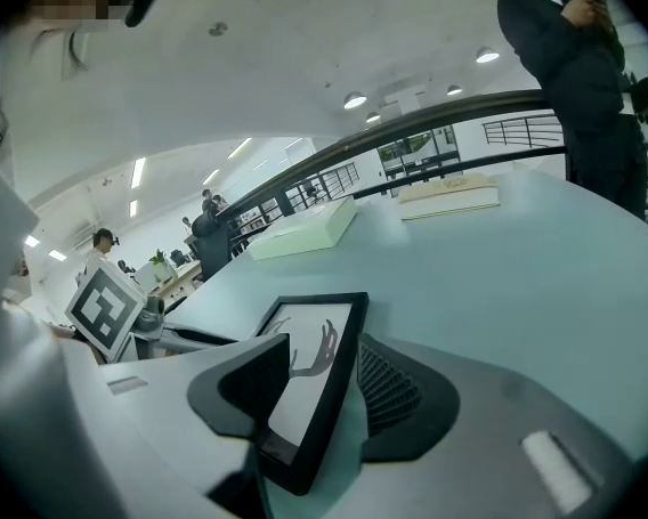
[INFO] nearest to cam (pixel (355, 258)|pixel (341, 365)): pixel (341, 365)
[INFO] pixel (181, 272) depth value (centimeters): 134.8
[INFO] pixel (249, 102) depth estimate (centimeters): 209.6
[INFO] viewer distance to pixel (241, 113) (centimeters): 209.1
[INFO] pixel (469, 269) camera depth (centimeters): 17.1
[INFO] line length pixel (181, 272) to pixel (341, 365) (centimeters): 181.2
